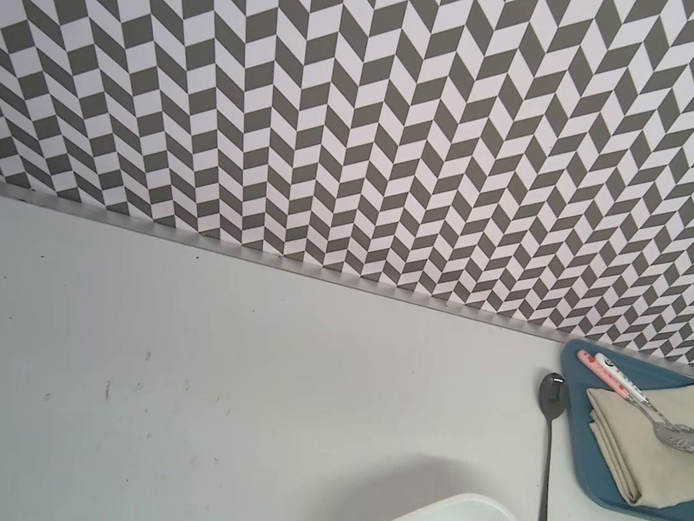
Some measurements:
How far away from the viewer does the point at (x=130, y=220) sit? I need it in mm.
548 mm
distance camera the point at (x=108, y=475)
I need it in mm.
357 mm
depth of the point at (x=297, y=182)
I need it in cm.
49.1 cm
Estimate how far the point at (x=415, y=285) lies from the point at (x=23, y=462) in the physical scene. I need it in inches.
16.6 in
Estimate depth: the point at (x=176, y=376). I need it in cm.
42.6 cm
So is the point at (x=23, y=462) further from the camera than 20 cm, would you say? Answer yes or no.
yes
